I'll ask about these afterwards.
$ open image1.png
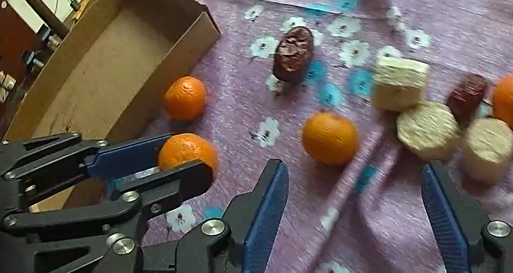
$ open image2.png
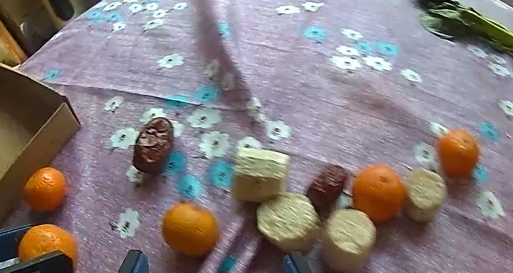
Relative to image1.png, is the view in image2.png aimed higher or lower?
higher
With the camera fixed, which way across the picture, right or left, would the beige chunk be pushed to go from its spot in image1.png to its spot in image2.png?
left
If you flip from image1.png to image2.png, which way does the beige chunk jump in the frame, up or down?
down
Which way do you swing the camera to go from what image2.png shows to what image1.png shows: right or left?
left
